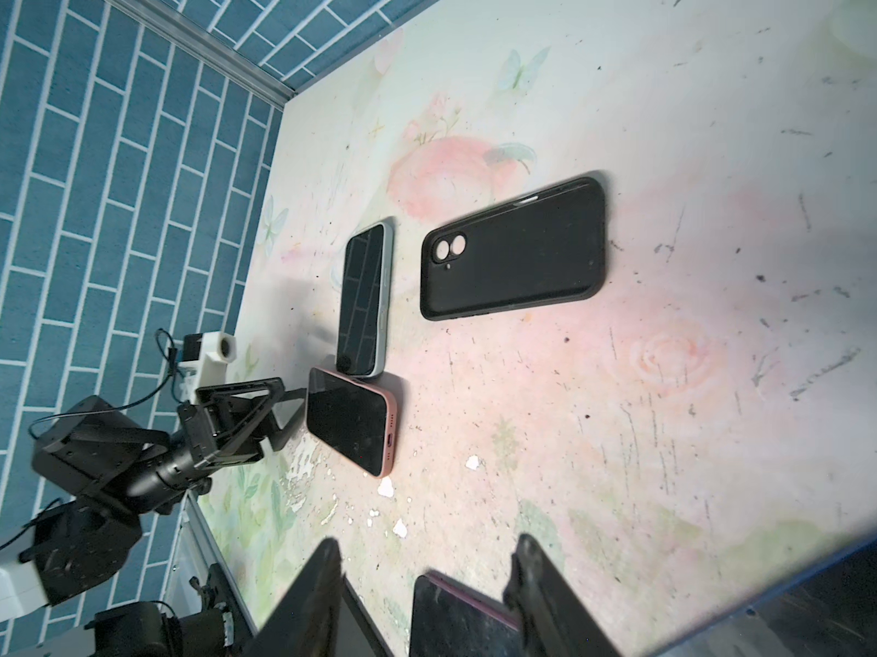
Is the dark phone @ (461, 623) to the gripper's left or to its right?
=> right
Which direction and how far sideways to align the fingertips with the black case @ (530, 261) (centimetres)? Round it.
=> right 8 cm
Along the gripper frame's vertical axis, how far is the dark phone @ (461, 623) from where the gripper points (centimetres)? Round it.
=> down 19 cm
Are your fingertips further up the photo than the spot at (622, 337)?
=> no
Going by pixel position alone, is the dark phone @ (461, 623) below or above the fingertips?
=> below
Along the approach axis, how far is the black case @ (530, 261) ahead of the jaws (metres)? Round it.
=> 0.20 m
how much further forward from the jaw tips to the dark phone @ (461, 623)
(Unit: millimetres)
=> 83 mm
